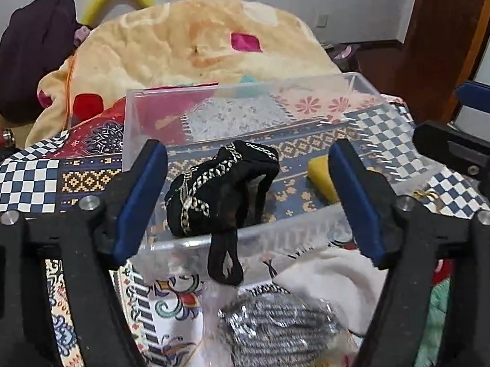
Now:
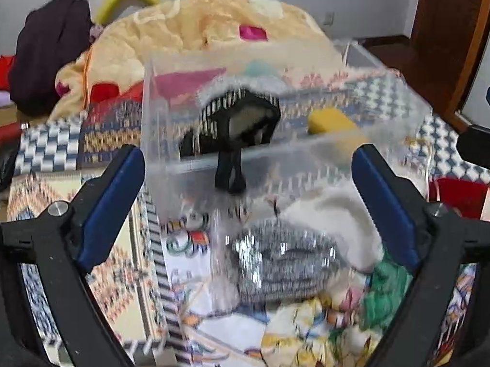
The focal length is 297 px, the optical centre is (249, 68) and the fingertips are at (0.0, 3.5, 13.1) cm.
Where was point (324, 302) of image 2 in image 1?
out of view
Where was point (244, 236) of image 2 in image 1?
[238, 309]
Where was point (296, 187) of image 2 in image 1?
[294, 243]
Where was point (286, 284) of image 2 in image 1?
[283, 357]
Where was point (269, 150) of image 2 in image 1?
[268, 224]
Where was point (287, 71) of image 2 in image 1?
[282, 91]
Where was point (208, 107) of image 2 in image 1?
[198, 177]
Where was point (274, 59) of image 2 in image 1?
[269, 77]
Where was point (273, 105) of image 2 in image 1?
[272, 160]
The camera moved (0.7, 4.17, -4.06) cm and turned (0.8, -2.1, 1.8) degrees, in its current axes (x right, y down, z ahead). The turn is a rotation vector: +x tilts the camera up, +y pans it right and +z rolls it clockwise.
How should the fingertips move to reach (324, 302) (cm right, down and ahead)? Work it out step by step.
Same point in image 1: out of view, so can't triangulate
Depth ≈ 15.4 cm
Right of the camera ≈ 5.2 cm
Down from the camera ≈ 16.3 cm
Offset = (right, down, depth) - fingertips = (5.2, 16.3, 15.4) - (0.0, 3.5, 13.1) = (5.2, 12.8, 2.3) cm
Would closing now pinch that exact spot? no
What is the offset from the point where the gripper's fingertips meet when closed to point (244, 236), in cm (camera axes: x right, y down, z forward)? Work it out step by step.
Same point in image 1: (238, 309)
Lens distortion: too large to triangulate
Depth ≈ 18.2 cm
Right of the camera ≈ -0.3 cm
Down from the camera ≈ 11.7 cm
Offset = (right, down, depth) - fingertips = (-0.3, 11.7, 18.2) - (0.0, 3.5, 13.1) = (-0.3, 8.2, 5.1) cm
Would closing now pinch that exact spot? no
